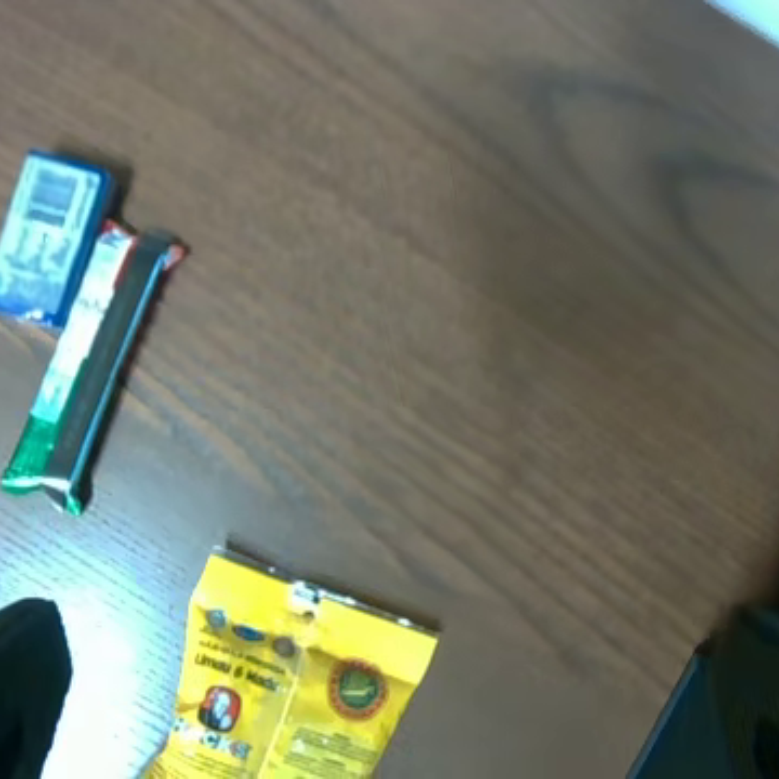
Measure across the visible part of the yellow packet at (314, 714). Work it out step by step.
Actual size ≈ 9.9 cm
Opposite edges: (185, 664), (386, 742)
Apparent size = √((386 − 185)² + (742 − 664)²) = 216 px
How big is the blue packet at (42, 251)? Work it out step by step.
Actual size ≈ 7.6 cm
Opposite edges: (21, 316), (74, 160)
Apparent size = √((74 − 21)² + (316 − 160)²) = 165 px
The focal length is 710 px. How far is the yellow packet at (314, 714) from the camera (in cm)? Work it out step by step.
Depth = focal length × actual size / apparent size = 710 × 9.9 / 216 = 32.5 cm
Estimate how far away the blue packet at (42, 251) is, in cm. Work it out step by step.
Depth = focal length × actual size / apparent size = 710 × 7.6 / 165 = 32.7 cm
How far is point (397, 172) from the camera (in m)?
0.363
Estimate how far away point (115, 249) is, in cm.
33.1
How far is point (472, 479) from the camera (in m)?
0.354
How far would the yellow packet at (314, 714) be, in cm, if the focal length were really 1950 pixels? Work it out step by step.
Depth = focal length × actual size / apparent size = 1950 × 9.9 / 216 = 89.4 cm
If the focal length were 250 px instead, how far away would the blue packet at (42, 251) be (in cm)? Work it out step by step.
Depth = focal length × actual size / apparent size = 250 × 7.6 / 165 = 11.5 cm
